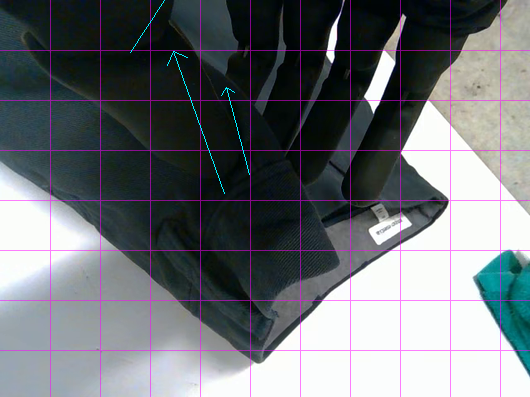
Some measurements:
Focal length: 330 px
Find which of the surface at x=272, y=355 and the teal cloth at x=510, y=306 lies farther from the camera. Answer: The teal cloth at x=510, y=306
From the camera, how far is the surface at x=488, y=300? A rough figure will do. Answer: Roughly 0.34 metres
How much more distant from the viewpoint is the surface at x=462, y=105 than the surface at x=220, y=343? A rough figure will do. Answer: Roughly 0.46 metres
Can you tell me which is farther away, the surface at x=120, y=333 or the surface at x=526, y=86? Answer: The surface at x=526, y=86
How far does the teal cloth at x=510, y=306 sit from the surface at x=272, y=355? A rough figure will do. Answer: Roughly 0.28 metres
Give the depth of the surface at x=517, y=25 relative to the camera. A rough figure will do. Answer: Roughly 0.55 metres
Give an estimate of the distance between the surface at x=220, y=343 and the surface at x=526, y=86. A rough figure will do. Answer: Roughly 0.68 metres
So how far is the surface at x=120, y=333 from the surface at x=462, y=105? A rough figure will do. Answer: Roughly 0.71 metres
